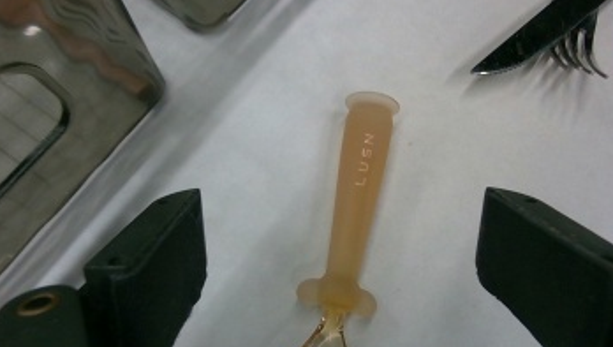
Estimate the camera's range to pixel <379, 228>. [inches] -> 5.7 inches.
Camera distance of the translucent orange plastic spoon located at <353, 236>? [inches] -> 5.3 inches.
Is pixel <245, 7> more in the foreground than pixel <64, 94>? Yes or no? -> No.
